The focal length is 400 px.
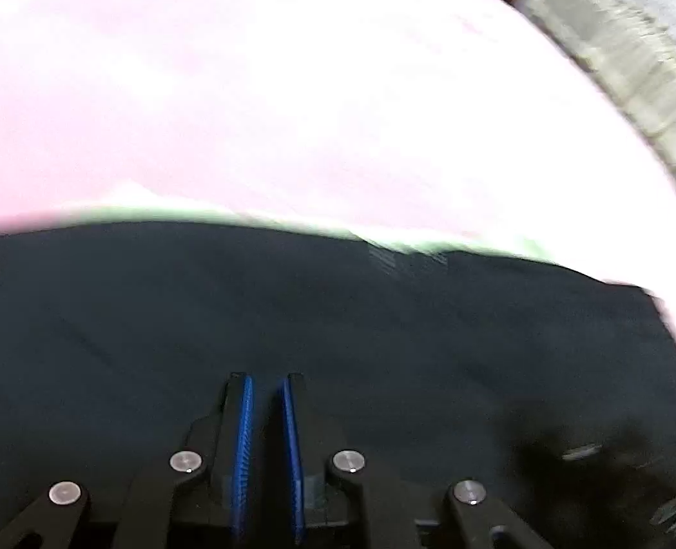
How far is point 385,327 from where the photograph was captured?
6.24 inches

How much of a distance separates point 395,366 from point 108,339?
107 millimetres

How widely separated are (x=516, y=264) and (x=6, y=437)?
0.244 metres

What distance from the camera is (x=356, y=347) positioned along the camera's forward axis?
14.9 centimetres

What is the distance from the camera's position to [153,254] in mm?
142

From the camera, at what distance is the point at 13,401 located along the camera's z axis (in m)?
0.096

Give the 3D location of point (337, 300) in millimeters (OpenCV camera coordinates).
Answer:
(0, 10, 157)

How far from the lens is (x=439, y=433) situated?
0.454 feet

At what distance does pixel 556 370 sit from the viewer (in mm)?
173

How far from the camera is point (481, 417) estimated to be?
14.8cm

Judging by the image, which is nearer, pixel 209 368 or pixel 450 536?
pixel 450 536

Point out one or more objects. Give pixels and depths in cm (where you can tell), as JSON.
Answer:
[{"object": "dark navy garment", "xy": [84, 352], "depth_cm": 11.5}, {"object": "pink bed", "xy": [211, 62]}, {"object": "pale green underside", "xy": [173, 213], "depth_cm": 15.5}]

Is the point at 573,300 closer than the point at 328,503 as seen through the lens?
No

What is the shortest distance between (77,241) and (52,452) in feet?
0.276

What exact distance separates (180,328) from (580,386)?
0.190 metres

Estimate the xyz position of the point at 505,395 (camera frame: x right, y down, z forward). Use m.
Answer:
(0.075, 0.051, 0.158)

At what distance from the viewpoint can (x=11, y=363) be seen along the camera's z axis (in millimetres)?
102

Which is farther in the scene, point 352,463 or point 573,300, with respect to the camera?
point 573,300
